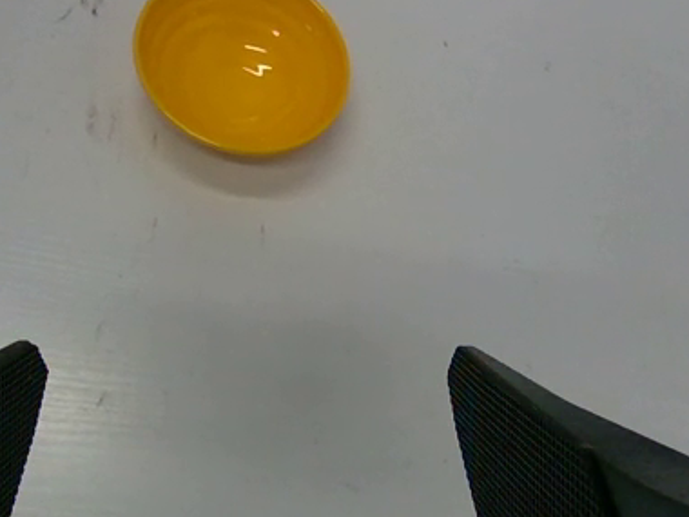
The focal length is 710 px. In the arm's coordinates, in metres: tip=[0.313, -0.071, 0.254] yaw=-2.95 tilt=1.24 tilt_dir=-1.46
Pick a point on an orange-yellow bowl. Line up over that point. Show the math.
Orange-yellow bowl: at (240, 53)
Going straight down, the gripper lands at: (148, 462)
Offset right in the image ≈ 0.036 m
Offset up in the image ≈ 0.246 m
Image right, in the arm's axes = (cos(yaw), sin(yaw)) = (cos(-2.95), sin(-2.95)) = (-0.982, -0.190)
Image up, in the arm's axes = (-sin(yaw), cos(yaw)) = (0.190, -0.982)
Move = offset right × image right + offset up × image up = 0.036 × (-0.982, -0.190) + 0.246 × (0.190, -0.982) = (0.011, -0.248) m
Goal = tip + move = (0.313, -0.071) + (0.011, -0.248) = (0.324, -0.319) m
Distance to move = √(0.011² + (-0.248)²) = 0.248 m
Lined up before the move (within 0.02 m)? 0.248 ≥ 0.02, so no
